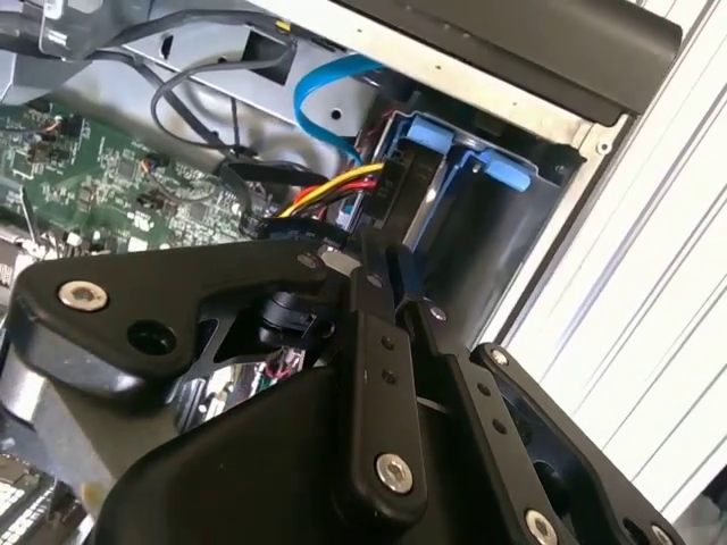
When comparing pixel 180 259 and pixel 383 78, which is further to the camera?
pixel 383 78

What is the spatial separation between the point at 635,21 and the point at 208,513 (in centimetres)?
17.7

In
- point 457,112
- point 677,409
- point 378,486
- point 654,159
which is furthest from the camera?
point 677,409

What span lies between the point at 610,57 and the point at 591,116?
0.72 inches

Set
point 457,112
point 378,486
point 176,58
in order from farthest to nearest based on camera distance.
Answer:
point 176,58 > point 457,112 > point 378,486

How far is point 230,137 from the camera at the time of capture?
0.32m

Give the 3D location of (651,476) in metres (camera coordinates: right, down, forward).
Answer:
(0.252, 0.179, 0.388)

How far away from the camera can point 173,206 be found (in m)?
0.33

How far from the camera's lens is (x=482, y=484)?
0.07 metres

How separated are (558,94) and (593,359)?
0.909ft

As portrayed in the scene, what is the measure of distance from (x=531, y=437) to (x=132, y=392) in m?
0.08

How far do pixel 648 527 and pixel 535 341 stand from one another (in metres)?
0.30

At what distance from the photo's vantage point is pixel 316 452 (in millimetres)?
70

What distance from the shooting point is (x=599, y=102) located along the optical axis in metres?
0.15

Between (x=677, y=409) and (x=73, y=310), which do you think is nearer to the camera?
(x=73, y=310)

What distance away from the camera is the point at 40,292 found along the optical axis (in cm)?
6.7

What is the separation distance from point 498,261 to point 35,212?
1.108ft

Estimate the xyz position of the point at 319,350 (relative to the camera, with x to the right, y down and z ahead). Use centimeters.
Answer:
(-1.1, 1.9, 11.1)

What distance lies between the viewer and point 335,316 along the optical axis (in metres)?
0.11

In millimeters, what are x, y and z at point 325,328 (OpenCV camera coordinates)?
(-9, 14, 110)

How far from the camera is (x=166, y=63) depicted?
0.726 ft

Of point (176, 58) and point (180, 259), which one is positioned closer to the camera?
point (180, 259)

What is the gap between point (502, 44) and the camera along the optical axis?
0.14m
